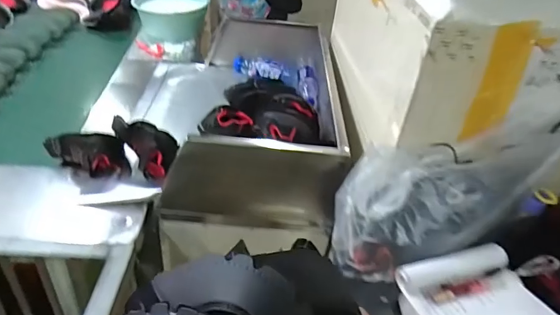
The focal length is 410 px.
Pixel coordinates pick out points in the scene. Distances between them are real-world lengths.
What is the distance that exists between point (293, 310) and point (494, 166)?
1.573ft

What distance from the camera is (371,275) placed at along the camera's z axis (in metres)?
0.733

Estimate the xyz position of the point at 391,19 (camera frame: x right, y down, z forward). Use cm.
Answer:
(20.5, -25.3, 77.1)

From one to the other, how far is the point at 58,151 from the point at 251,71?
2.225 ft

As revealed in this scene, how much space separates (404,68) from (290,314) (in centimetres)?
52.3

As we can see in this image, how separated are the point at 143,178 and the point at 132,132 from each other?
12.3cm

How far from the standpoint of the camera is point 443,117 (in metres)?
0.688

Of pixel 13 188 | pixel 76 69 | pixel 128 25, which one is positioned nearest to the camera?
pixel 13 188

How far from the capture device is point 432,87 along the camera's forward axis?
2.149 ft

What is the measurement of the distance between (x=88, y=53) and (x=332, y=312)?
5.371 feet

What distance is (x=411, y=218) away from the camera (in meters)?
0.685

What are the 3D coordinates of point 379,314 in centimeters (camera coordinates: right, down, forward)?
(18.5, 29.3, 77.9)

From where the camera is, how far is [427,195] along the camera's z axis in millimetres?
683

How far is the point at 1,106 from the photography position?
1.257 m

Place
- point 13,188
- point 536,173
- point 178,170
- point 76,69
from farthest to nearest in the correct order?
point 76,69
point 13,188
point 178,170
point 536,173

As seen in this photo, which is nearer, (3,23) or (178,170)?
(178,170)

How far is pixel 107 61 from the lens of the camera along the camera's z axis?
165.9 centimetres

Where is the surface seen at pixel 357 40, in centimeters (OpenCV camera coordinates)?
(18.6, -28.0, 100.2)

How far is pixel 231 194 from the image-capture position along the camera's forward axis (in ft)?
3.142

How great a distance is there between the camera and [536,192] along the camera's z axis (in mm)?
724

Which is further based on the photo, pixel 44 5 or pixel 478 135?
pixel 44 5

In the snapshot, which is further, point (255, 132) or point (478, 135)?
point (255, 132)

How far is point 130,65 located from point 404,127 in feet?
3.741
